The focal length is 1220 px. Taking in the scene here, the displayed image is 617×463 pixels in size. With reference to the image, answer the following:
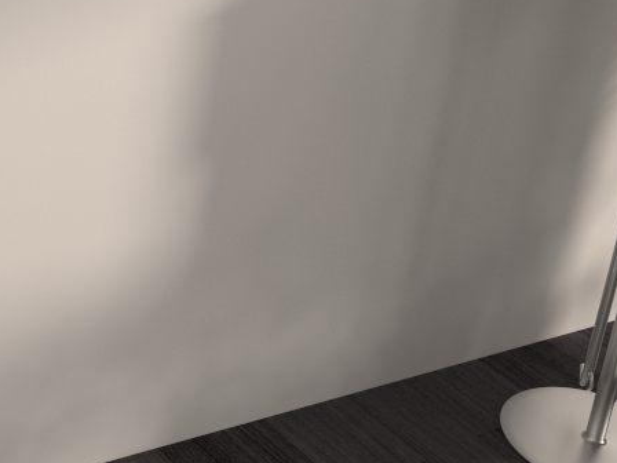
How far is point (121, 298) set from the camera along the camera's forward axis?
2.12 metres

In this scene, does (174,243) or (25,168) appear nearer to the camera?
(25,168)

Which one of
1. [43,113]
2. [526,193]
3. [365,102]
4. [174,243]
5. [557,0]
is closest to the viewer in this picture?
[43,113]

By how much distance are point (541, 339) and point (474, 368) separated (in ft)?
0.88

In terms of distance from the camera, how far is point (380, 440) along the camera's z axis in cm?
247

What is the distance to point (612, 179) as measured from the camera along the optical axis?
9.53 feet

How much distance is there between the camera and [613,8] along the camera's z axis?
2.64 meters

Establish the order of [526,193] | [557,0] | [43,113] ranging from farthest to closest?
[526,193] → [557,0] → [43,113]

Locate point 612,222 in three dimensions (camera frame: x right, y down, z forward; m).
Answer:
(0.74, -0.02, 2.98)

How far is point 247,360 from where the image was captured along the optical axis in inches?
93.5

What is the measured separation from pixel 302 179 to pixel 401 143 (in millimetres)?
244

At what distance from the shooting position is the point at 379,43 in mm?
2244

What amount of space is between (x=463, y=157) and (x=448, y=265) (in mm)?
251

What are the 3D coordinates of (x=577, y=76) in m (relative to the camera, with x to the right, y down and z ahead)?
(0.60, -0.34, 2.66)

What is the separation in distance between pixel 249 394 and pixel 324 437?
0.55ft

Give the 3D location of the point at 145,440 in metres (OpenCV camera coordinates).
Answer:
(-0.29, 0.37, 2.30)

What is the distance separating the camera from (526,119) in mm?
2607

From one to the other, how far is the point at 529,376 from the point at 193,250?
99 cm

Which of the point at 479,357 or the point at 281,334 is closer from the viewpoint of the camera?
the point at 281,334

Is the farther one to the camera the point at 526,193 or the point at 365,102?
the point at 526,193

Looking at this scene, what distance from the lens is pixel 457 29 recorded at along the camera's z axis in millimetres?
2360

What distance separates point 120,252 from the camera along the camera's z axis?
2.08 m

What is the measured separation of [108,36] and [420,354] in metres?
1.14
